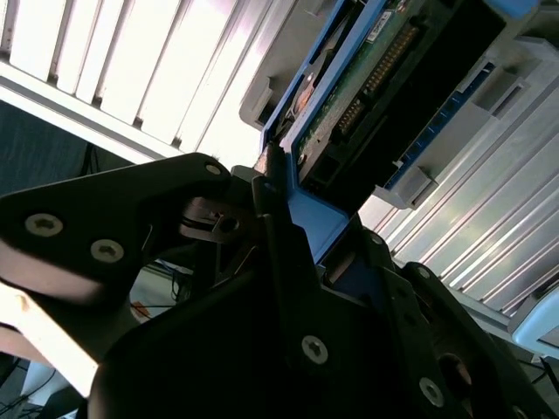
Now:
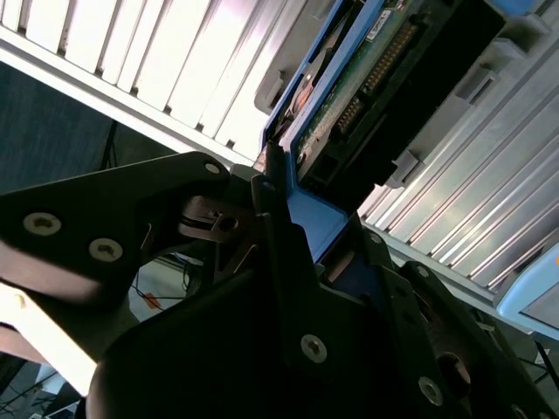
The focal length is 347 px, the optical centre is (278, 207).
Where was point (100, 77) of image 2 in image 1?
[54, 85]
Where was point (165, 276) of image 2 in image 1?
[154, 284]
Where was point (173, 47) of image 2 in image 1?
[140, 50]
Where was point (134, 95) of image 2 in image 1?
[97, 107]
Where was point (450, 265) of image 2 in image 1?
[461, 289]
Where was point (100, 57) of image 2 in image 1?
[54, 61]
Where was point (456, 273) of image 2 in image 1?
[467, 297]
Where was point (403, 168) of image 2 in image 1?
[412, 187]
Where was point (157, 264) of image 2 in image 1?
[146, 272]
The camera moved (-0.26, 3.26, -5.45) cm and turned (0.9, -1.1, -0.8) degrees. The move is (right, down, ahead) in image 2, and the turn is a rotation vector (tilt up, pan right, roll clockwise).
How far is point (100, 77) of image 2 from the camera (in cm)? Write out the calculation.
In image 1: (54, 85)
Lens distortion: small
Without the rotation = (54, 85) rotated by (-0.9, 1.1, 0.8) degrees = (66, 90)
Disparity in x = 66 - 100 = -34 px
Pixels from centre = 66 - 278 = -212 px
Depth = (focal length * move right - pixels from centre * move ahead) / disparity = (347 * (-0.26) - (-212) * (-5.45)) / (-34) = (-90.22 - 1155.4) / (-34) = -1245.62 / (-34) = 36.6 cm
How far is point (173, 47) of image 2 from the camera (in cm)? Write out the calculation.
In image 1: (140, 50)
Lens distortion: small
Without the rotation = (140, 50) rotated by (-0.9, 1.1, 0.8) degrees = (151, 56)
Disparity in x = 151 - 173 = -22 px
Pixels from centre = 151 - 278 = -127 px
Depth = (focal length * move right - pixels from centre * move ahead) / disparity = (347 * (-0.26) - (-127) * (-5.45)) / (-22) = (-90.22 - 692.15) / (-22) = -782.37 / (-22) = 35.6 cm
